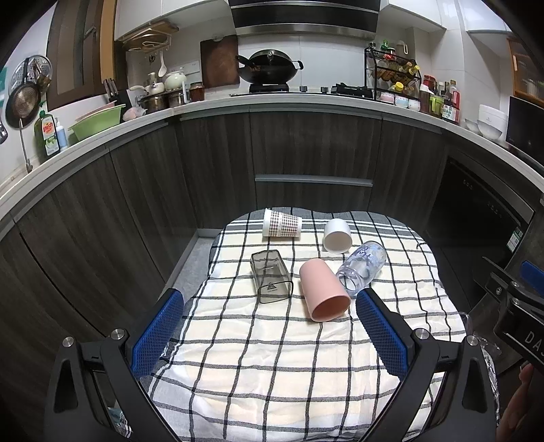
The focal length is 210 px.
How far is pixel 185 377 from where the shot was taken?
258 millimetres

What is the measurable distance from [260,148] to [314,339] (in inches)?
32.71

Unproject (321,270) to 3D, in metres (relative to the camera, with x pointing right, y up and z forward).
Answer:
(0.094, -0.072, 0.366)

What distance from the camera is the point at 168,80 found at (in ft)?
3.307

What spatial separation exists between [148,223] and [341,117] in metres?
0.937

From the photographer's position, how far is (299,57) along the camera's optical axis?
1019mm

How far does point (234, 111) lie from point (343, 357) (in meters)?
0.947

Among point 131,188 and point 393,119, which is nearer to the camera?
point 131,188

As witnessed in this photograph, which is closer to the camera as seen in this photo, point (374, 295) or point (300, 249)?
point (374, 295)

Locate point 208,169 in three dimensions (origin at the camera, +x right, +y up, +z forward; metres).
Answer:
(-0.310, 0.312, 1.002)

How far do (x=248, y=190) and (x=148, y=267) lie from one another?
24.14 inches

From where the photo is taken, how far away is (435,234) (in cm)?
88.4

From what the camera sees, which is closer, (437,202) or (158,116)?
(158,116)

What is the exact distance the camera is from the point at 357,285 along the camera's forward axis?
0.358 meters

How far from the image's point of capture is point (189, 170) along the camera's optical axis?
39.89 inches

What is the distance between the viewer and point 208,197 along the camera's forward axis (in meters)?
1.108

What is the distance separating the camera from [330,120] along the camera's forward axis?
0.788m
